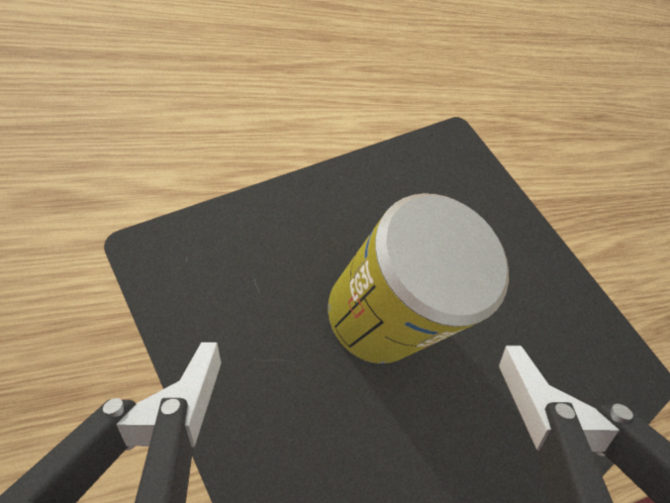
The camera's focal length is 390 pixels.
- How far does the surface at column 607, row 40 lie from the point of view of this shot in centimeters? Round it. Answer in JSON.
- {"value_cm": 57}
- Could you estimate how far the can at pixel column 418, row 279 is from the camera in centimeters? Round it. Answer in JSON.
- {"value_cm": 19}
- What's the depth of the surface at column 28, row 230 in this frame in centimeters? Round it. Answer in JSON.
- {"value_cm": 26}
